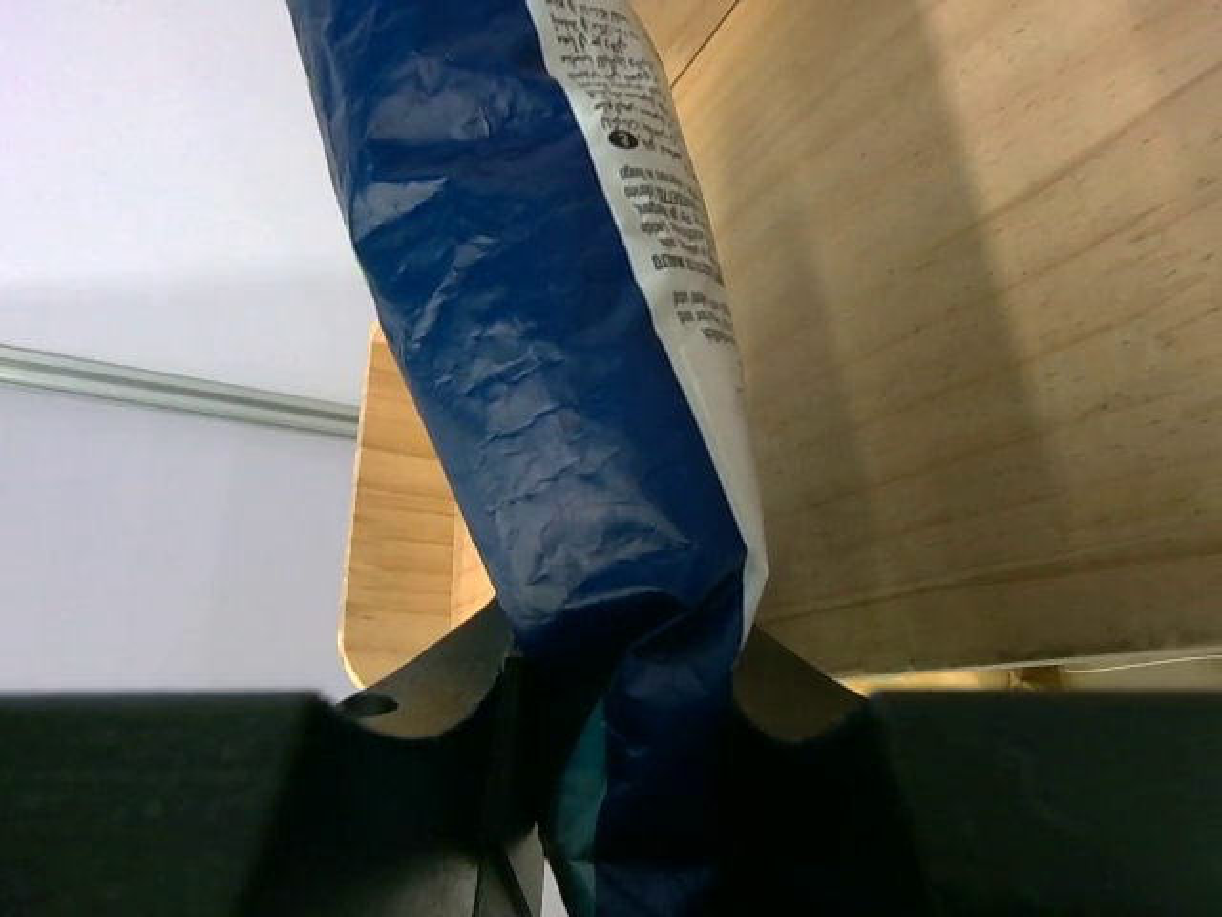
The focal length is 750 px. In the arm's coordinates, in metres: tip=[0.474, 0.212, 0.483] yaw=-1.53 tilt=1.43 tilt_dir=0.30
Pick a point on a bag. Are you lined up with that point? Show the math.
Bag: pixel (516, 180)
Going straight down, the gripper lands at: (771, 586)
Error right in the image ≈ 0.067 m (measured in the arm's xy plane; from this camera angle, the point appears left of the landing spot)
Error up in the image ≈ 0.021 m
Image right, in the arm's axes = (cos(yaw), sin(yaw)) = (cos(-1.53), sin(-1.53)) = (0.041, -0.999)
Image up, in the arm's axes = (-sin(yaw), cos(yaw)) = (0.999, 0.041)
Move = error right × image right + error up × image up = 0.067 × (0.041, -0.999) + 0.021 × (0.999, 0.041) = (0.024, -0.066) m
Goal = tip + move = (0.474, 0.212) + (0.024, -0.066) = (0.498, 0.146) m
Length of the move = √(0.024² + (-0.066)²) = 0.070 m
Lined up (within 0.02 m)? 0.070 ≥ 0.02, so no
